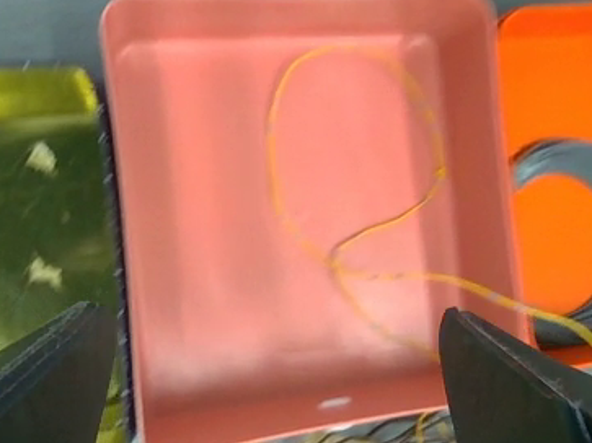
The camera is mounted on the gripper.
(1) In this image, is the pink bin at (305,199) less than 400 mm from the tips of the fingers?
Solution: yes
